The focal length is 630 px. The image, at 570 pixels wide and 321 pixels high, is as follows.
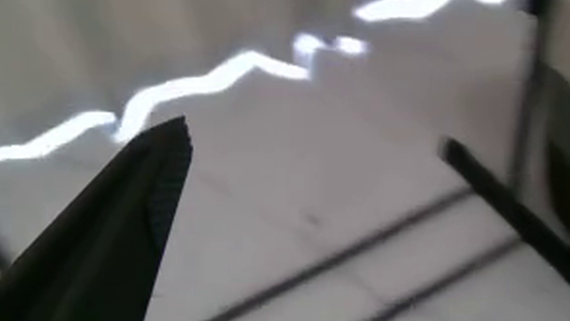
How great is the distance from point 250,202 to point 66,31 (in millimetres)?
497

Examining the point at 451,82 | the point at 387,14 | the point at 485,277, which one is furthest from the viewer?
the point at 387,14

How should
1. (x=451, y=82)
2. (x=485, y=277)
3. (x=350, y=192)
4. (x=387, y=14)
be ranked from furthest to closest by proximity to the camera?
(x=387, y=14), (x=451, y=82), (x=350, y=192), (x=485, y=277)

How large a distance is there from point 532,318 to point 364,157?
0.459 metres

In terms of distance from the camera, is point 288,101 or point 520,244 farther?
point 288,101

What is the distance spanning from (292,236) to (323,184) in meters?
0.133

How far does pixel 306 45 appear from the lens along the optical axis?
5.070ft

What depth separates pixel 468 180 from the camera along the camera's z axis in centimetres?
116.5

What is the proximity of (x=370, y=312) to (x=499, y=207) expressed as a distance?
309mm

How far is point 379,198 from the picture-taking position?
3.912 ft

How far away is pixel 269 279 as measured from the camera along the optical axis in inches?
43.55

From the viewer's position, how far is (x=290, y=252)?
3.742ft

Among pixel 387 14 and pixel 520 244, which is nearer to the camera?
pixel 520 244

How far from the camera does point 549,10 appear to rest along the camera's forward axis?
782 mm

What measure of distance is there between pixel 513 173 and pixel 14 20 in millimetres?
969

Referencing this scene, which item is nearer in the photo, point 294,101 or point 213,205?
point 213,205

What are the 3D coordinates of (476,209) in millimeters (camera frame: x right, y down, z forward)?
(359, 92, 1136)

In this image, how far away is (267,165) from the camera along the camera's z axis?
4.237ft

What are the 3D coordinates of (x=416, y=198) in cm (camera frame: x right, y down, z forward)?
(25.4, 7.2, 117.8)

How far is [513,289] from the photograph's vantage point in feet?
3.338

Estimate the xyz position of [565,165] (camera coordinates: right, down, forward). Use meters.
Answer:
(0.459, 0.008, 0.973)

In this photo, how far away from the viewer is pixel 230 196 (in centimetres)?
125.2

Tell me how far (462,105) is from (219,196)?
550mm
